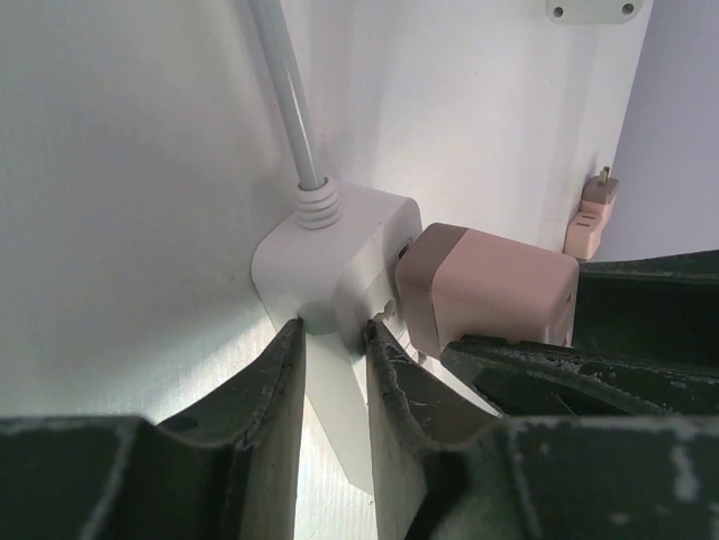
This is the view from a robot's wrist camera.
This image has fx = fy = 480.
range to point column 537, row 394: 12.3 cm
can see the pink charger: Yep
point column 12, row 348 depth from viewpoint: 9.1 cm
